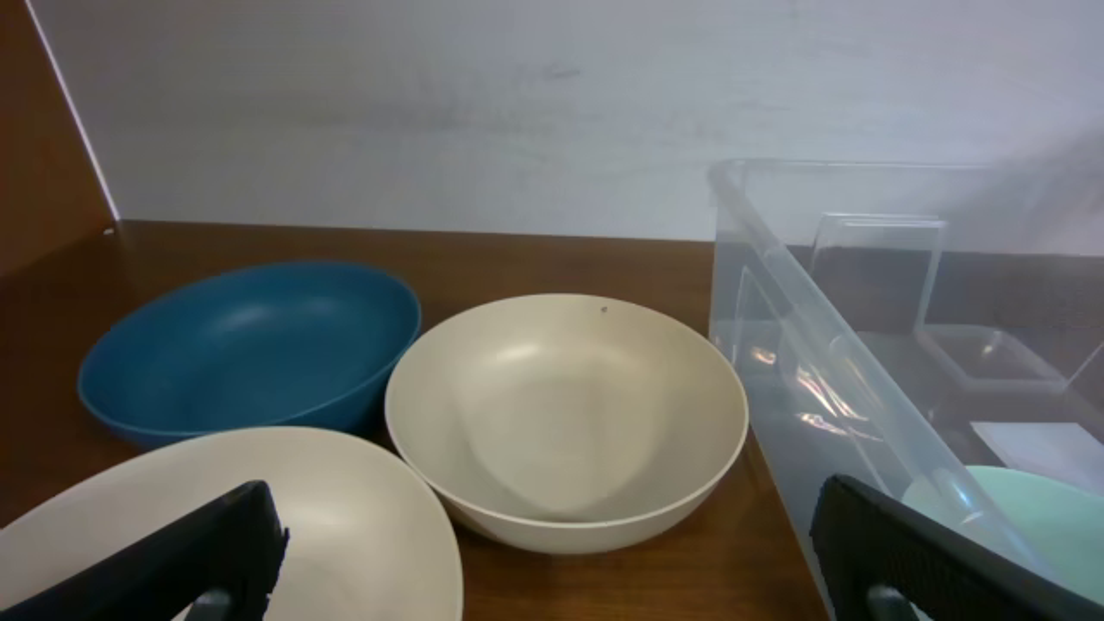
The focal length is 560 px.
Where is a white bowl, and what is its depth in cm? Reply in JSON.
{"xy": [570, 402], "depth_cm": 38.0}
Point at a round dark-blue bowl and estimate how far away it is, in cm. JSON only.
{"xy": [269, 345], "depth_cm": 43.0}
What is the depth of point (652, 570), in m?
0.276
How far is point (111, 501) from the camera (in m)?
0.253
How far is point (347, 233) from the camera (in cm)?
63.0
